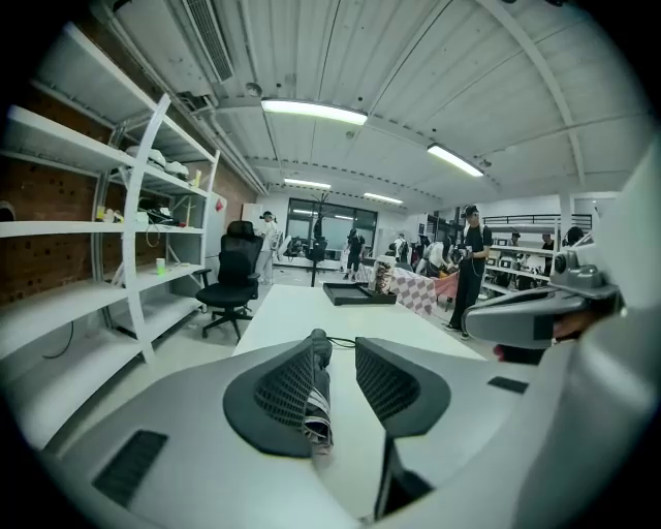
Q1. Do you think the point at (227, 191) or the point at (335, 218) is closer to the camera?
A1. The point at (227, 191)

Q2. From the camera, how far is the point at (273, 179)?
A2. 14.1 feet

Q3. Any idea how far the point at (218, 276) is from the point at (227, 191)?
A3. 7.8 feet

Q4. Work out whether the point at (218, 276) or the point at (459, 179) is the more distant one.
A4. The point at (459, 179)

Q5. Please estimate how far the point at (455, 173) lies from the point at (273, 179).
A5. 15.9 feet

